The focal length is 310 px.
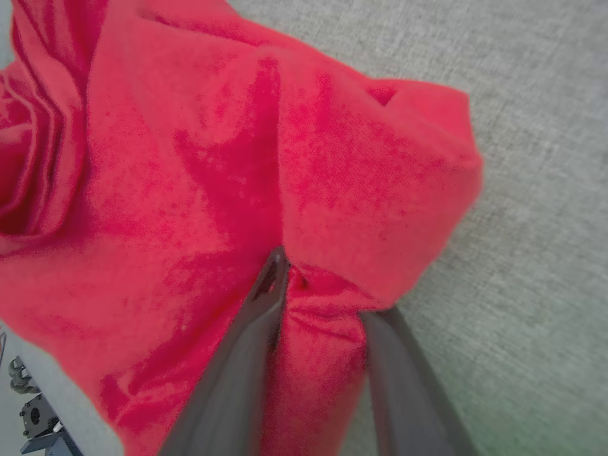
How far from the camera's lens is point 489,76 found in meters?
0.075

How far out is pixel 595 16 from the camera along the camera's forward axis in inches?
2.64

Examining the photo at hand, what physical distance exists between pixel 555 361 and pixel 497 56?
73 mm

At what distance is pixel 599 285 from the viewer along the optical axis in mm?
65

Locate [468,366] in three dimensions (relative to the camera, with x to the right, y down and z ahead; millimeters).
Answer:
(41, 34, 76)

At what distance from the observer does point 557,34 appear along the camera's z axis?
7.0cm

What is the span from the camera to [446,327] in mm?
80

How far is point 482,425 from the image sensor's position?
73 millimetres

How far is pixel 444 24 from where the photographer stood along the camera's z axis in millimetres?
79

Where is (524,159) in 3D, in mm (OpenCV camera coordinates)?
(51, -16, 71)

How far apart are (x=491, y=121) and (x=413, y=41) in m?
0.030

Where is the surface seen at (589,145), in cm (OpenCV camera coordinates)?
(6.3, -1.8, 6.6)

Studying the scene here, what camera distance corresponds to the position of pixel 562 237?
0.223 ft

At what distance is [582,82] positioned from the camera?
67 millimetres

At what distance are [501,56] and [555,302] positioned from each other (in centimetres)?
6.0

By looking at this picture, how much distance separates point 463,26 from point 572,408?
94mm
